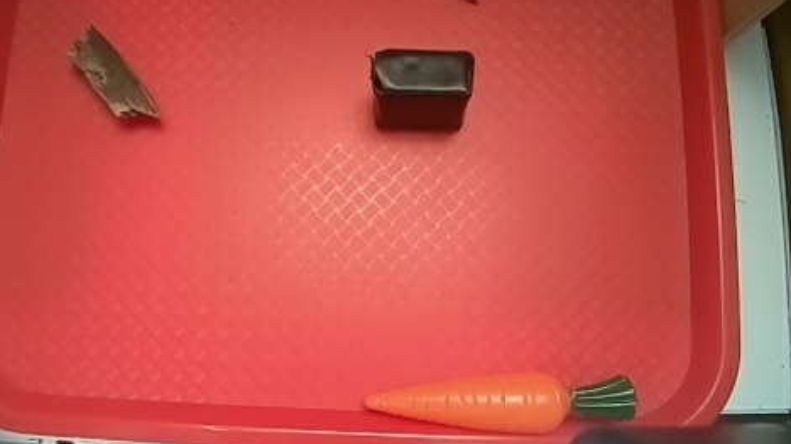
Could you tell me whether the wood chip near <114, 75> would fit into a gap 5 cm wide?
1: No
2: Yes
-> 2: Yes
